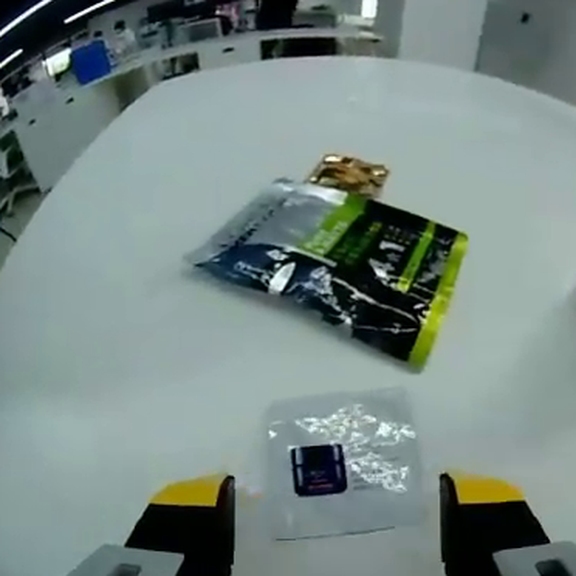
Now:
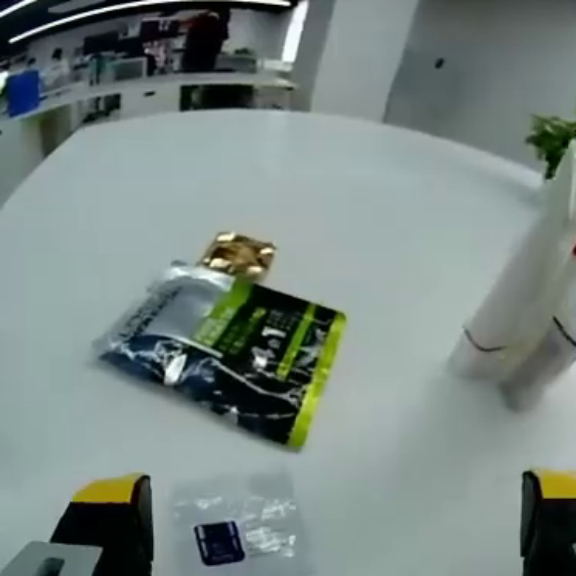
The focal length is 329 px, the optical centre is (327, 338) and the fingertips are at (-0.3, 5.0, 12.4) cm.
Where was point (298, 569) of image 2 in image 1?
[408, 507]
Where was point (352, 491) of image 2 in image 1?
[474, 421]
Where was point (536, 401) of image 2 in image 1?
out of view
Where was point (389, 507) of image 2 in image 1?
[511, 443]
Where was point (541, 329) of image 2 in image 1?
out of view
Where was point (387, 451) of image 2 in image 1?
[512, 381]
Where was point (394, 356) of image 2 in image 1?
[517, 284]
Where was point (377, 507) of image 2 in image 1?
[499, 442]
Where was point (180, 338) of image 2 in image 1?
[288, 247]
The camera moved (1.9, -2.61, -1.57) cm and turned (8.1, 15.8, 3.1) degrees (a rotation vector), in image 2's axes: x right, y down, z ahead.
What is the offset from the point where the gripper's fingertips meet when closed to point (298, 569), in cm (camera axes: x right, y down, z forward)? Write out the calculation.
Match in image 1: (408, 507)
Lens distortion: too large to triangulate
Depth: about 13.4 cm
Right of the camera: about -1.5 cm
Down from the camera: about 11.5 cm
From the fingertips = (right, down, depth) - fingertips = (-1.5, 11.5, 13.4) - (-0.3, 5.0, 12.4) = (-1.2, 6.5, 1.0) cm
Would the fingertips close on that exact spot? no
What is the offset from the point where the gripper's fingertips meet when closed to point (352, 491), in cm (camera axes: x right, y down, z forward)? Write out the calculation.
Match in image 1: (474, 421)
Lens distortion: too large to triangulate
Depth: about 16.8 cm
Right of the camera: about 1.4 cm
Down from the camera: about 8.5 cm
From the fingertips = (right, down, depth) - fingertips = (1.4, 8.5, 16.8) - (-0.3, 5.0, 12.4) = (1.7, 3.5, 4.4) cm
Would the fingertips close on that exact spot? no
